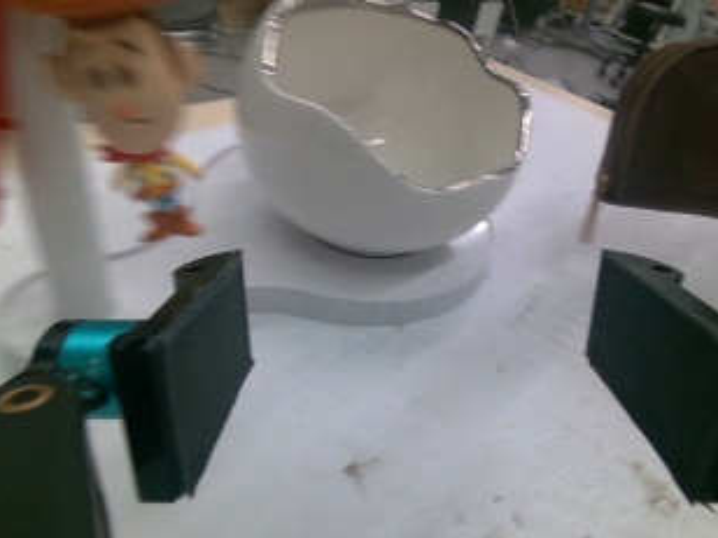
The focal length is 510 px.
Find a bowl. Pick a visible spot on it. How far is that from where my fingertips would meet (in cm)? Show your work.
Where the fingertips would meet: pixel (418, 313), depth ≈ 11.4 cm
Bowl: pixel (383, 129), depth ≈ 29.6 cm
Forward = object depth - fingertip depth = 29.6 - 11.4 = 18.2 cm
Right of the fingertips ≈ -0.5 cm
Down from the fingertips ≈ -9.6 cm
Straight-line distance = √(forward² + right² + down²) = √(18.2² + (-0.5)² + (-9.6)²) = 20.6 cm
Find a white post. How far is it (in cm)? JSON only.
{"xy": [57, 185], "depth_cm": 15.5}
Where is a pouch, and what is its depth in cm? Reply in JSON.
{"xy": [695, 129], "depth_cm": 24.6}
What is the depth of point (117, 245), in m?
0.227
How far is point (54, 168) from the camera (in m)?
0.151
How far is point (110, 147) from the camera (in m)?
0.133
